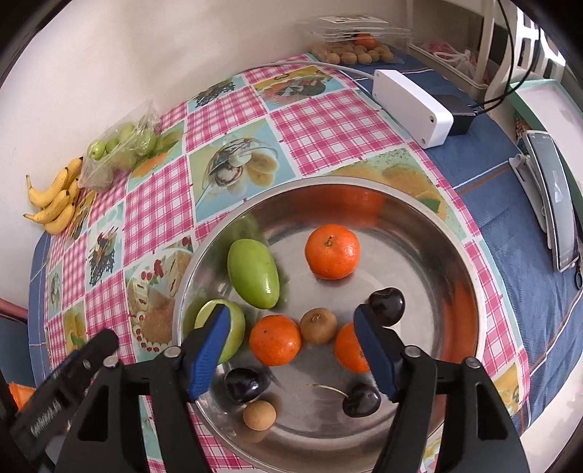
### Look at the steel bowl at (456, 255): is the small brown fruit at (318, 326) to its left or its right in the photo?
left

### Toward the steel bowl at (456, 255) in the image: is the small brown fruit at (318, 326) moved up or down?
up

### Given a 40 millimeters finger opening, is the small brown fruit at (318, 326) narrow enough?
yes

